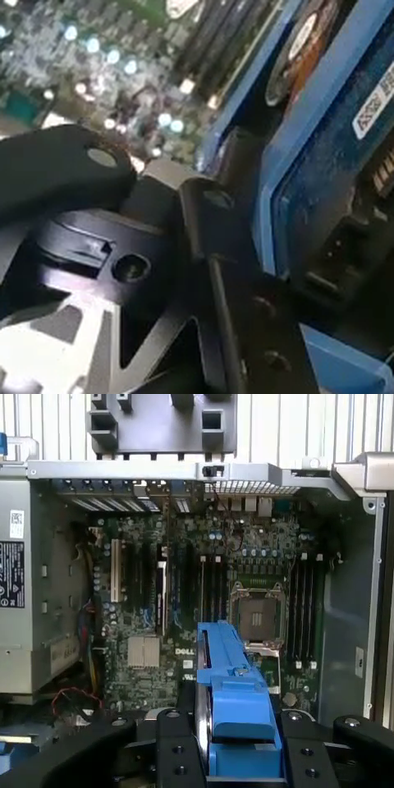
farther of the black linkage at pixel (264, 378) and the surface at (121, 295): the surface at (121, 295)
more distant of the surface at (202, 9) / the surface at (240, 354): the surface at (202, 9)
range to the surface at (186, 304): 9.8 centimeters
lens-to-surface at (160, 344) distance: 10.1 centimeters
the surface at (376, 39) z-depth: 11.8 centimeters
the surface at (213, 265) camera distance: 9.7 centimeters
